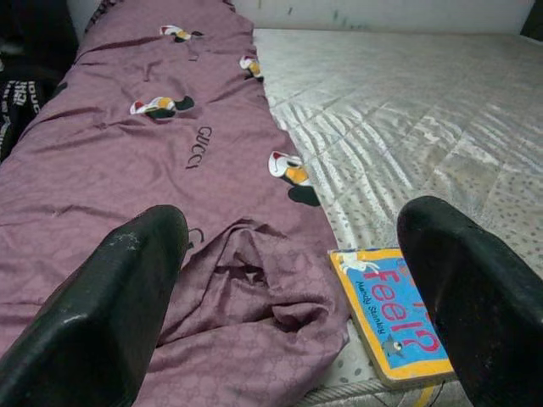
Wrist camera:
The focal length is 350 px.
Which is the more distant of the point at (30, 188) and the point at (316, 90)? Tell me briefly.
The point at (316, 90), it's more distant.
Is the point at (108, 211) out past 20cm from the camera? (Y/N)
Y.
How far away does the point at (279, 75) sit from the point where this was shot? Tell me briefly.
Its depth is about 95.2cm.
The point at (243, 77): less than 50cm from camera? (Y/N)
N.
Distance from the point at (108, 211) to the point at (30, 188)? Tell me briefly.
The distance is about 13.5cm.
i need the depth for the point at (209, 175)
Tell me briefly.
53.0cm from the camera.
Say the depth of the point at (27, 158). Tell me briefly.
Maybe 55.2cm.
